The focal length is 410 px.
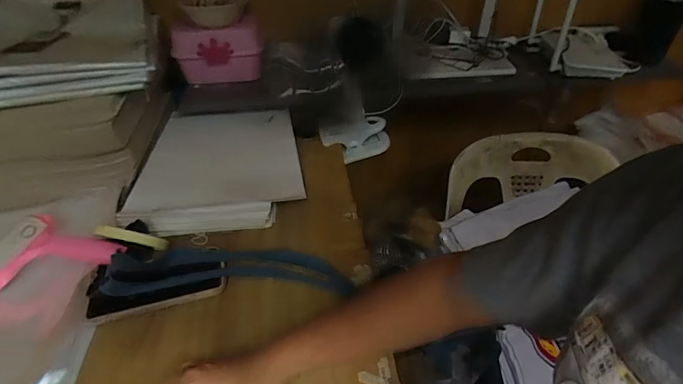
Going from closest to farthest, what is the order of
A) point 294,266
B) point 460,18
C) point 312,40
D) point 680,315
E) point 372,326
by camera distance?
point 680,315 < point 372,326 < point 294,266 < point 312,40 < point 460,18

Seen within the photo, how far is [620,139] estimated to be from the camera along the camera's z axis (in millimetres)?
1030

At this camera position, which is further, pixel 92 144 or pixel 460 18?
pixel 460 18

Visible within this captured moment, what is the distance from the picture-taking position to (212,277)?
1.645 ft

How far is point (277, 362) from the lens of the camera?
0.341m

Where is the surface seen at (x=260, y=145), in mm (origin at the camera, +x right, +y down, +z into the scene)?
(-142, -82, 712)

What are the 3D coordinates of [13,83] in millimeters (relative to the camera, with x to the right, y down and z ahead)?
(-440, -145, 546)

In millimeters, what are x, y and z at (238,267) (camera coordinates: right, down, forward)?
(-133, 98, 524)

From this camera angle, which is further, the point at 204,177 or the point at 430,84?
the point at 430,84

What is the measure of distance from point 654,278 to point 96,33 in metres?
0.777

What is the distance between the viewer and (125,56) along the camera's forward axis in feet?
2.211

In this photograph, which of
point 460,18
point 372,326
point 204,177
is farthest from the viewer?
point 460,18

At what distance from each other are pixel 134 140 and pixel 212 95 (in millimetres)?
211

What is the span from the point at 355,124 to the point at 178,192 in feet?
1.157

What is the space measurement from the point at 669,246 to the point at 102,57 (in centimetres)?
80.1

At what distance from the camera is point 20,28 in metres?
0.714

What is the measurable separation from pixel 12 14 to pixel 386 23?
682 mm

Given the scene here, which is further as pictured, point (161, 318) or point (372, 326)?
point (161, 318)

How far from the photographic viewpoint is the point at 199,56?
2.614ft

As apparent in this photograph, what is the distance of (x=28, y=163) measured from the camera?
59.0 centimetres

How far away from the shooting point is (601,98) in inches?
43.31

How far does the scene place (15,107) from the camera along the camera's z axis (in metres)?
0.557

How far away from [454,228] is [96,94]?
0.696 metres
